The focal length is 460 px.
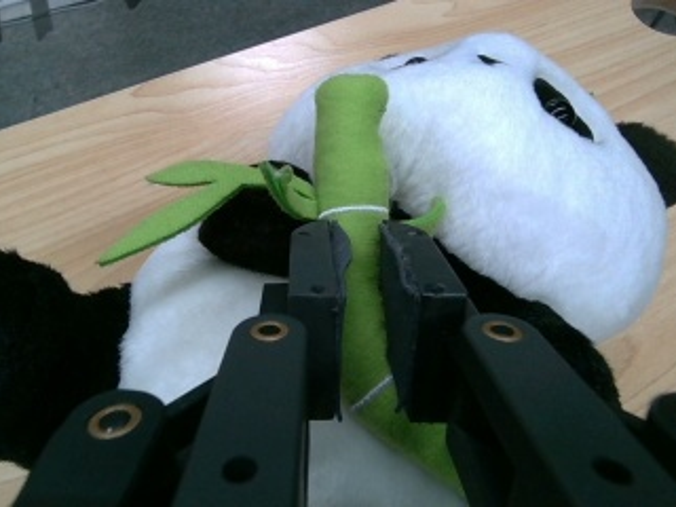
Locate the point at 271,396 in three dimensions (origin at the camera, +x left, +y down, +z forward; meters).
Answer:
(0.009, 0.019, 0.059)

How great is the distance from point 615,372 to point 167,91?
0.28m

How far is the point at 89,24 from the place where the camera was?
1.23m

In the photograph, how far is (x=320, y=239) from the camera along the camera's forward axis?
9.8cm

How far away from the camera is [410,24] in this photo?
29.9 cm

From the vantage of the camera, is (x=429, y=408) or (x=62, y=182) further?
(x=62, y=182)

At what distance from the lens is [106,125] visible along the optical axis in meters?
0.26

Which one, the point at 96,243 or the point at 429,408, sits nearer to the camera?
the point at 429,408

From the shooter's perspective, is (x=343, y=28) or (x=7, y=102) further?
(x=7, y=102)

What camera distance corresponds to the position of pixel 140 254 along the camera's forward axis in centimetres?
22.2

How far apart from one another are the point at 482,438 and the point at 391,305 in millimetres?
31

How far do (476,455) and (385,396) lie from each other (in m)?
0.03

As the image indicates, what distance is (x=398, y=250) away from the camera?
9.6 centimetres

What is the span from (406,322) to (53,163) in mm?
242

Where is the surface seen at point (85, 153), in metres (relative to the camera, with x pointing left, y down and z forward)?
(0.142, -0.056, 0.249)

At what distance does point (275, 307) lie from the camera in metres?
0.09

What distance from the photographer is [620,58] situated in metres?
0.29

